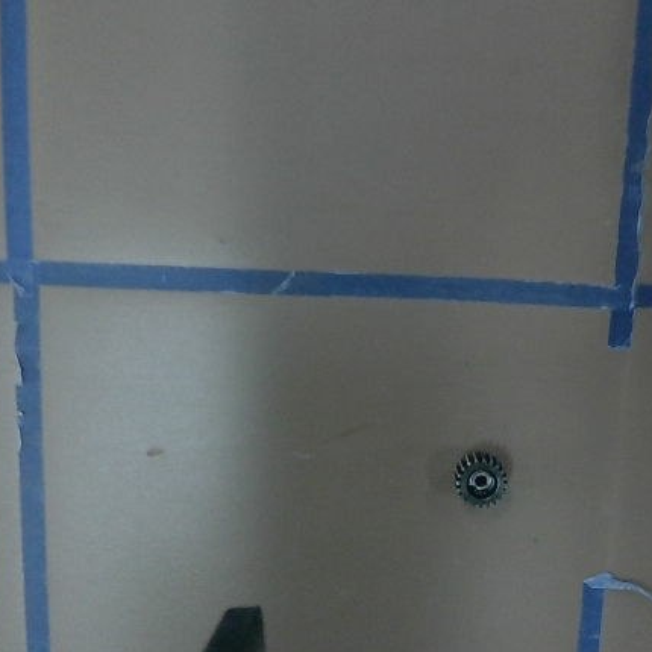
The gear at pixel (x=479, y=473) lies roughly 137 mm from the fingertips.
